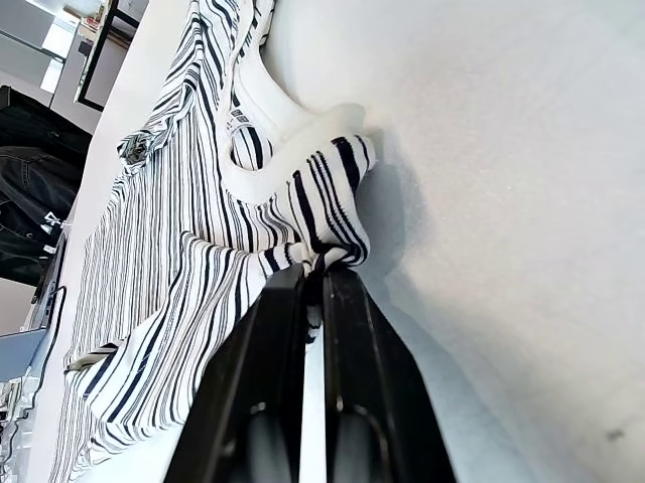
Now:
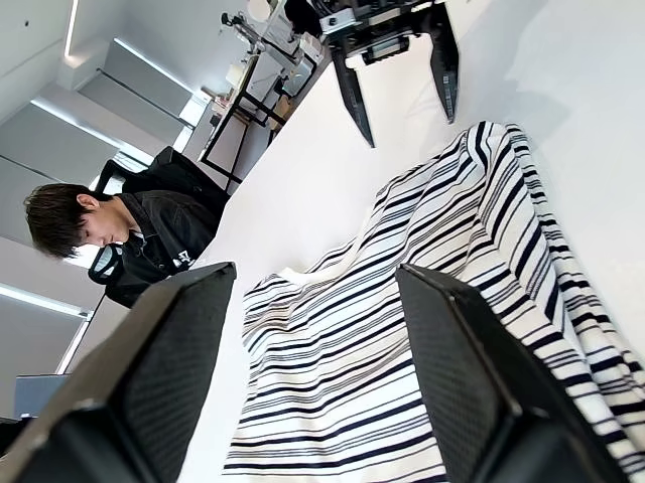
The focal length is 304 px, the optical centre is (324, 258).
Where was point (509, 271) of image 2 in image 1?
moved
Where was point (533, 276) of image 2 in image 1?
moved
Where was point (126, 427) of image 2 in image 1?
on the gripper
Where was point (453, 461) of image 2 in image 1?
on the gripper
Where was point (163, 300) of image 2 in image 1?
on the gripper
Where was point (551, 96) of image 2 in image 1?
out of view
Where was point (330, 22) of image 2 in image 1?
out of view
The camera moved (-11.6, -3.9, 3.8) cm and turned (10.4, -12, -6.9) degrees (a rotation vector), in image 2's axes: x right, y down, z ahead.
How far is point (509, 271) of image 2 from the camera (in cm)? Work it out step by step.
Match in image 1: it moved, so can't triangulate
Depth by eye ≈ 16.8 cm
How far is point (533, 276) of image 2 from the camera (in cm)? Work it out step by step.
Match in image 1: it moved, so can't triangulate
Depth by eye ≈ 15.8 cm
